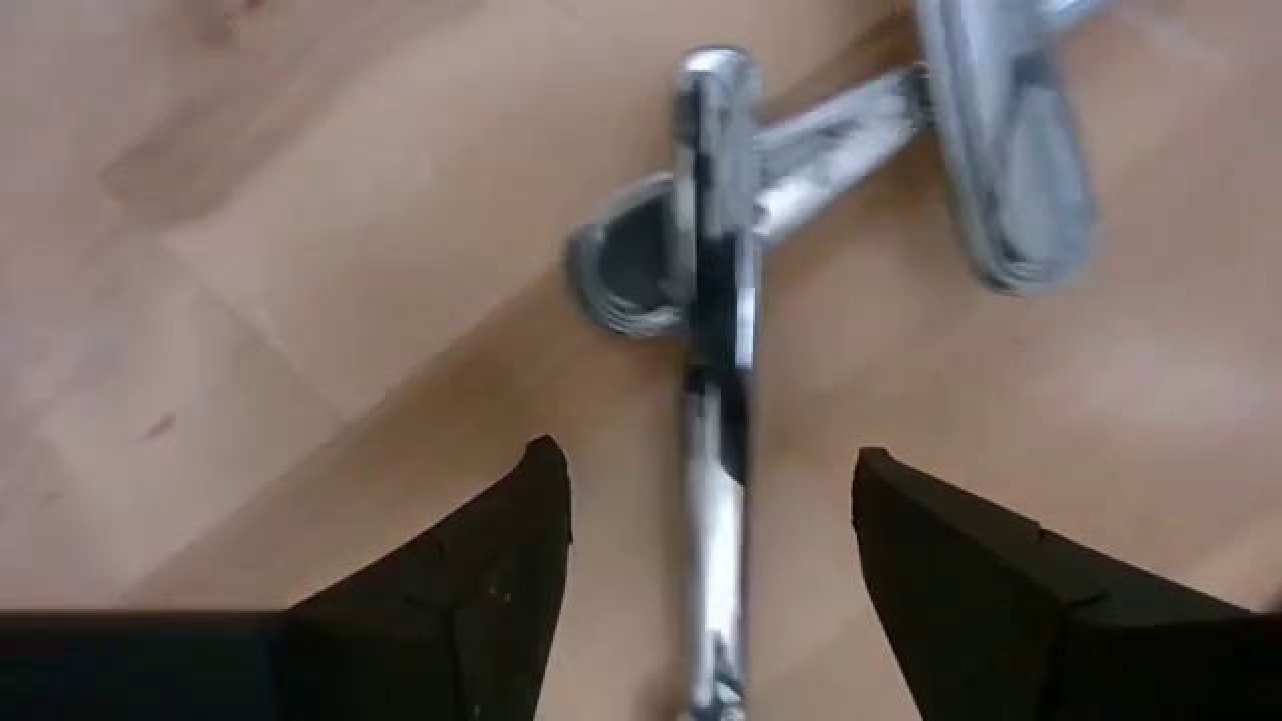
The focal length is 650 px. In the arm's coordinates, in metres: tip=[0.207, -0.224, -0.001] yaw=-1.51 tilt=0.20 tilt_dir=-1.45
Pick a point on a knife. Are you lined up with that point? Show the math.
Knife: at (714, 441)
Going straight down, the gripper lands at: (706, 480)
Offset right in the image: about -0.001 m
Offset up in the image: about 0.010 m
Image right, in the arm's axes = (cos(yaw), sin(yaw)) = (cos(-1.51), sin(-1.51)) = (0.061, -0.998)
Image up, in the arm's axes = (-sin(yaw), cos(yaw)) = (0.998, 0.061)
Move = offset right * image right + offset up * image up = -0.001 * (0.061, -0.998) + 0.010 * (0.998, 0.061) = (0.010, 0.002) m
Goal = tip + move = (0.207, -0.224) + (0.010, 0.002) = (0.217, -0.222) m
Length of the move = sqrt(0.010^2 + 0.002^2) = 0.010 m
Lined up (within 0.02 m)? 0.010 < 0.02, so yes
